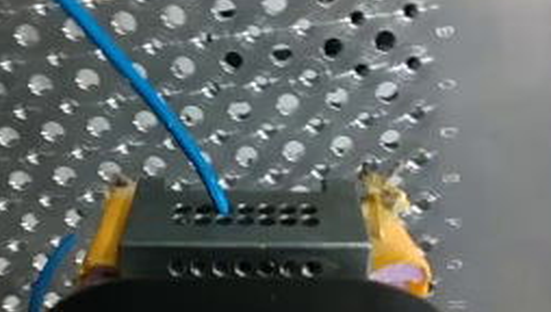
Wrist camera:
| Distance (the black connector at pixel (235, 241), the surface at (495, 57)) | 0.208 metres |
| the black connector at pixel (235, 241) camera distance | 0.106 metres |
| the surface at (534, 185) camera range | 0.297 metres |
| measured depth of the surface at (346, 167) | 0.298 metres |
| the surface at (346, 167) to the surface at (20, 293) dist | 0.175 metres |
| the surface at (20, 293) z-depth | 0.324 metres |
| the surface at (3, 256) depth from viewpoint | 0.317 metres |
